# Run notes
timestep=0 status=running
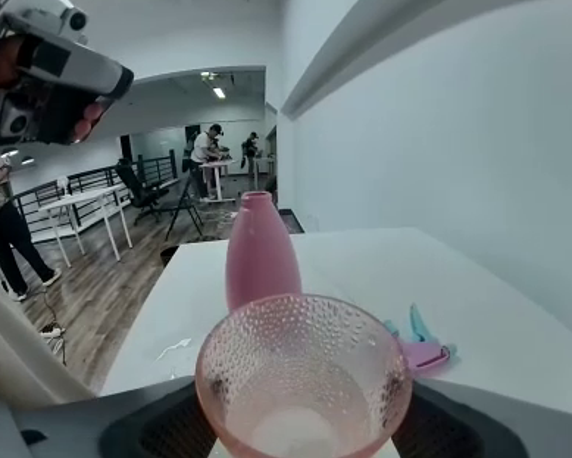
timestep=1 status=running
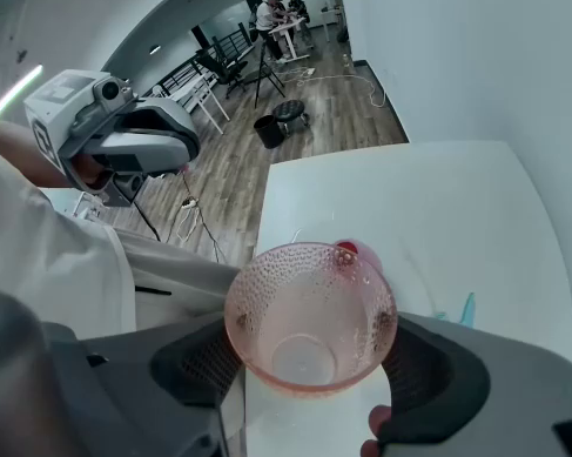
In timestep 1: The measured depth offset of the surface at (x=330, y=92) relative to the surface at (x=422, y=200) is one hundred sixty-four centimetres.
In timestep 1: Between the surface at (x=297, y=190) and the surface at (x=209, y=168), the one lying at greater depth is the surface at (x=209, y=168).
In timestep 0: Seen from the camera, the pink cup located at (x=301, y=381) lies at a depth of nine centimetres.
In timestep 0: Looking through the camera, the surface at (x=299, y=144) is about two hundred seventy-six centimetres away.
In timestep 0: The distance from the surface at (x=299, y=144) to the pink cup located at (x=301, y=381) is two hundred eighty-nine centimetres.
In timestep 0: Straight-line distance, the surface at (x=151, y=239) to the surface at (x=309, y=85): two hundred fifty-seven centimetres.
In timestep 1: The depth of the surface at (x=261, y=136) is one hundred sixty-eight centimetres.
